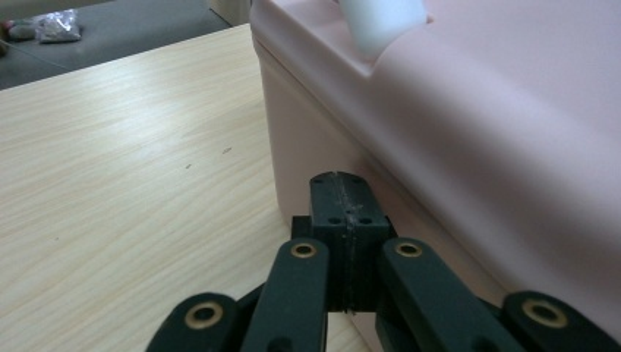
As far as I can tell, the surface at (235, 211) is 225 millimeters from the camera.
The distance between the camera and the surface at (475, 264) comes out to 77 millimeters.
In this image, the depth of the surface at (511, 156) is roughly 78 millimeters.
The z-distance from the camera to the surface at (448, 233) is 80 millimeters.
Seen from the camera, the surface at (232, 270) lies at a depth of 196 millimeters.
